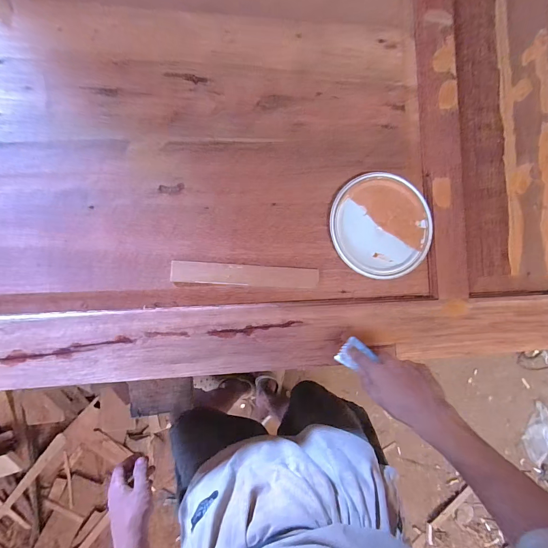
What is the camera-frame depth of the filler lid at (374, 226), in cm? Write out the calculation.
Opposite edges: (380, 172), (380, 280)
Real size across the view ≈ 18.3 cm
Apparent size = 280 − 172 = 108 px
Focal length ≈ 320 px
Distance from the camera = focal length × real size ÷ apparent size = 320 × 18.3 ÷ 108 = 54.2 cm
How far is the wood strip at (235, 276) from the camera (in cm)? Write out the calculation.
Opposite edges: (170, 271), (319, 280)
Real size across the view ≈ 23.8 cm
Apparent size = √((319 − 170)² + (280 − 271)²) = 149 px
Distance from the camera = focal length × real size ÷ apparent size = 320 × 23.8 ÷ 149 = 51.1 cm
